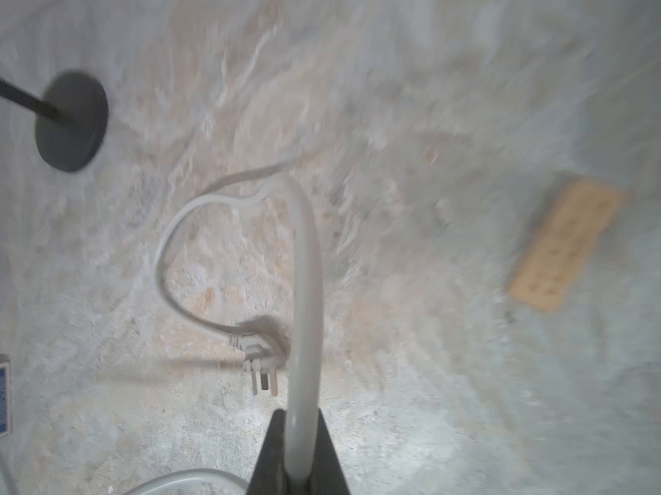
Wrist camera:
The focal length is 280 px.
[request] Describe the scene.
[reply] A white power cable with a three-pin plug loops over a mottled grey and beige surface, with part of it close to the camera by the dark gripper. A tan rectangular object lies to the right, and a dark round base with a rod is at the upper left. A small part of a blue and white object shows at the left edge.
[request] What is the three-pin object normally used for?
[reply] Connecting a device to mains power
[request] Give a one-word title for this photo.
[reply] Cable
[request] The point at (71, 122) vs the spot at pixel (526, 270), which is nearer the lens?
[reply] The spot at pixel (526, 270)
